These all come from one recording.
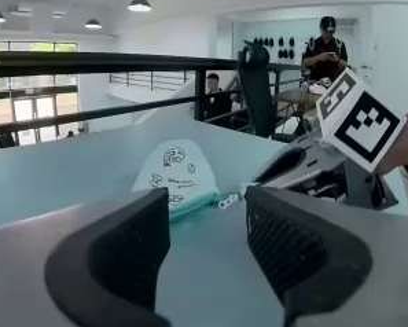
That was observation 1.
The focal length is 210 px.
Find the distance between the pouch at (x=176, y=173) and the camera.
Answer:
I'd say 0.38 m.
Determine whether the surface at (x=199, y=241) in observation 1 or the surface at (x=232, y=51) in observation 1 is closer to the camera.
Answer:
The surface at (x=199, y=241) in observation 1 is closer.
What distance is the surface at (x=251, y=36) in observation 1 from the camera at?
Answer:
About 5.29 m.
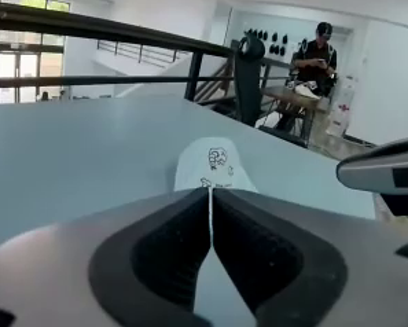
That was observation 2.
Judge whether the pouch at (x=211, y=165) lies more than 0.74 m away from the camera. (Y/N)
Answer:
N.
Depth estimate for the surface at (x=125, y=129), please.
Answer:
Close to 0.52 m.
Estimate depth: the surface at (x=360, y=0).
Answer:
Looks like 2.33 m.
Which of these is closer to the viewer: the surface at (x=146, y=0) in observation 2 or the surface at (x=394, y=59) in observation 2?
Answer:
The surface at (x=394, y=59) in observation 2 is closer.
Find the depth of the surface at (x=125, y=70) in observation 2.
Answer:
About 6.18 m.
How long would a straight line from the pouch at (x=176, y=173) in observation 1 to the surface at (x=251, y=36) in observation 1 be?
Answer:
The distance is about 6.35 m.
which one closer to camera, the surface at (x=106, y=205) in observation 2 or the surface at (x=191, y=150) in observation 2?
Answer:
Pretty sure it's the surface at (x=106, y=205) in observation 2.
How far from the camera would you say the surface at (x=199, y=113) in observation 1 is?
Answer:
Close to 1.23 m.
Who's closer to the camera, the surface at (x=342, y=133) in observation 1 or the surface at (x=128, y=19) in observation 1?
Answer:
The nearer one is the surface at (x=342, y=133) in observation 1.
